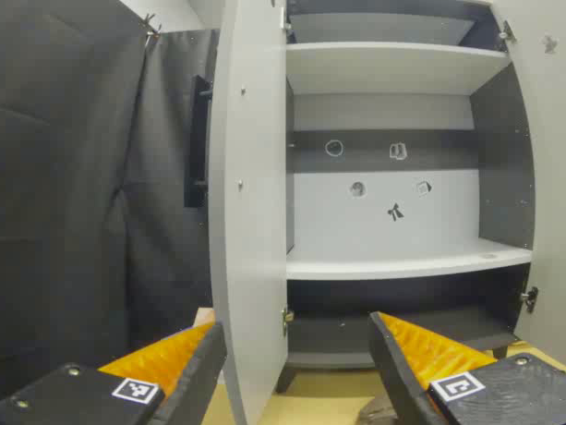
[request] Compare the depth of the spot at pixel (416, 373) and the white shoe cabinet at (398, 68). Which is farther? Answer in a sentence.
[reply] The farther one is the white shoe cabinet at (398, 68).
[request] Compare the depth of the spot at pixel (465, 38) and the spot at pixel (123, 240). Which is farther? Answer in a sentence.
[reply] The farther one is the spot at pixel (123, 240).
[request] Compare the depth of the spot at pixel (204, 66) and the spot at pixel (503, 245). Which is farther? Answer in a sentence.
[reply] The farther one is the spot at pixel (204, 66).
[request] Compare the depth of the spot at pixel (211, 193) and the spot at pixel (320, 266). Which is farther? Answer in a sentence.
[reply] The farther one is the spot at pixel (320, 266).
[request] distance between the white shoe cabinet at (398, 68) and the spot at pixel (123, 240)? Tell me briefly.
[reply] Looks like 43.9 inches.
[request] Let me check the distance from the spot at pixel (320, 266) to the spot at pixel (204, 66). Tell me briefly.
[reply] About 41.3 inches apart.
